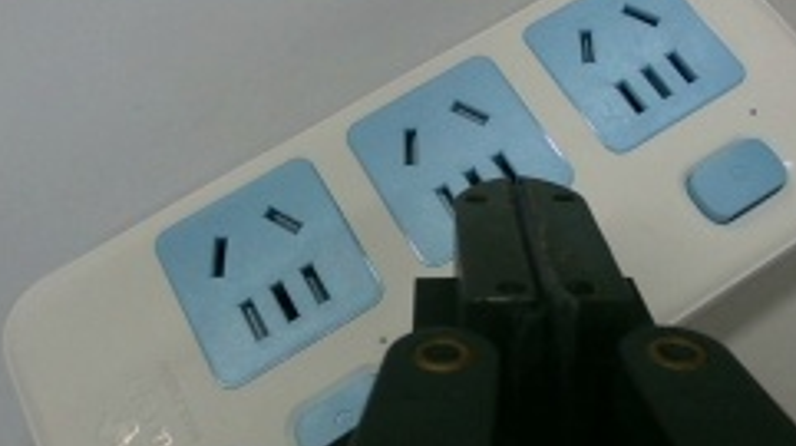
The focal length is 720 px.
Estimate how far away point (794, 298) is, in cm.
15.9
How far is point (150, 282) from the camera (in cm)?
13.5
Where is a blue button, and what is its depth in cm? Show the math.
Location: (738, 180)
Opposite edges: (716, 150), (755, 208)
Size in the image = sqrt((755 - 716)**2 + (208 - 150)**2) = 70 px
Real size ~ 1.3 cm
Distance = focal length * real size / size in the image = 720 * 1.3 / 70 = 13.4 cm
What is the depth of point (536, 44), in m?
0.15
